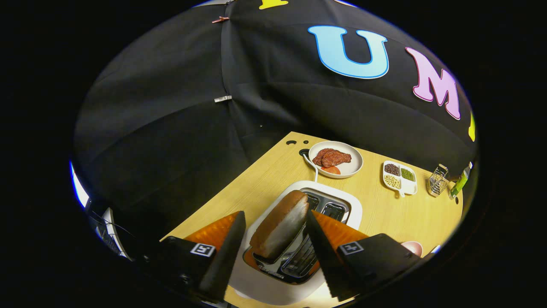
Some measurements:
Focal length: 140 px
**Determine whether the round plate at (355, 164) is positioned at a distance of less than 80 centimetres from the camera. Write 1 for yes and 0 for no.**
1

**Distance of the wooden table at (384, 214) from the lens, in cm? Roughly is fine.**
It's 28 centimetres away.

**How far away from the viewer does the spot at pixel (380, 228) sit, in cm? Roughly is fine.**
Approximately 25 centimetres.

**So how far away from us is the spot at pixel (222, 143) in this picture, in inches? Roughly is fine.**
Roughly 30 inches from the viewpoint.

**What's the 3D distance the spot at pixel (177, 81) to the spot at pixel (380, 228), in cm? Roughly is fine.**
Somewhere around 98 centimetres.

